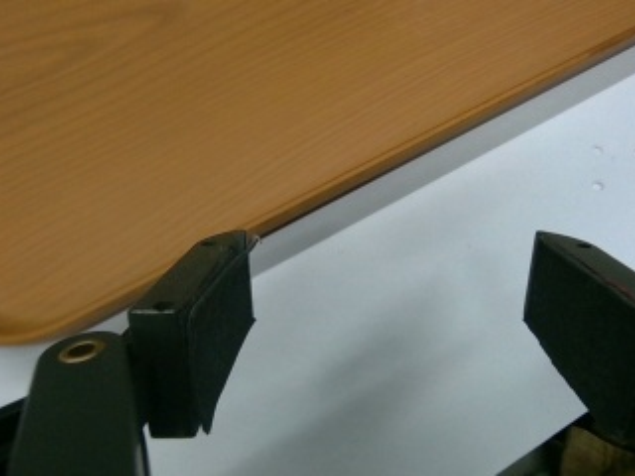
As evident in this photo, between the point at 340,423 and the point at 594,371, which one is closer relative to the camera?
the point at 594,371

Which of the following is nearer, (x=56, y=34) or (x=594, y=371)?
(x=594, y=371)

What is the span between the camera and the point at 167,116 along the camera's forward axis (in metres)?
0.174

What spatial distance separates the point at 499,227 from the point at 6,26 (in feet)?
0.743

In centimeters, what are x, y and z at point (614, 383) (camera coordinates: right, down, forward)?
(5.1, 2.5, 7.0)

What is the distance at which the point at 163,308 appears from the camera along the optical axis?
0.070 metres

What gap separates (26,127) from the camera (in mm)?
178

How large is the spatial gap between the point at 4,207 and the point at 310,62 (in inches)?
5.02

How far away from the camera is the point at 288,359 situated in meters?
0.135

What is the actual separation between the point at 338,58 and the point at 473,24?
2.37 inches

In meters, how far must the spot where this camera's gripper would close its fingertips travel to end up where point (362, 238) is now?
0.036

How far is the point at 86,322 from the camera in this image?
14.3cm

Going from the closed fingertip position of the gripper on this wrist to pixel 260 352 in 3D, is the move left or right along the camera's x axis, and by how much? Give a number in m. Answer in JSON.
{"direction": "left", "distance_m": 0.036}

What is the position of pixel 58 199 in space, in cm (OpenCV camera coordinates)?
(-9.5, -1.4, 16.4)

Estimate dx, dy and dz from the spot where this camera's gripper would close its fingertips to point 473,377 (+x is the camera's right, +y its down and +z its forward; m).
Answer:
(0.029, 0.035, 0.015)

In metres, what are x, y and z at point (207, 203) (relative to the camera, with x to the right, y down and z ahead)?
(-0.039, -0.012, 0.158)

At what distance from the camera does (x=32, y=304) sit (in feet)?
0.491

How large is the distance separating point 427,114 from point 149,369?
13.5cm

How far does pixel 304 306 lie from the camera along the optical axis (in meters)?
0.141

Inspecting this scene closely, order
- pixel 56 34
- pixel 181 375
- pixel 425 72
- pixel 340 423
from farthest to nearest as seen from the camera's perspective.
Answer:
pixel 56 34 > pixel 425 72 > pixel 340 423 > pixel 181 375

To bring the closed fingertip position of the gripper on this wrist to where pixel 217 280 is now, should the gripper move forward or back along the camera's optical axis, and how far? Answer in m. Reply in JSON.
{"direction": "back", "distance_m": 0.033}

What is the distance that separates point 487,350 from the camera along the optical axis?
0.130m

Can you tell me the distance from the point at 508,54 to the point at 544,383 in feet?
0.423

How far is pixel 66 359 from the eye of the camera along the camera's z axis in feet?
0.217

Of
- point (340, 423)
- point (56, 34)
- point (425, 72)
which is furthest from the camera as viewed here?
point (56, 34)

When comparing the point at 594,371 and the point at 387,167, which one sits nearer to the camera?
the point at 594,371

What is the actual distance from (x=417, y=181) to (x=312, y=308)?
59mm
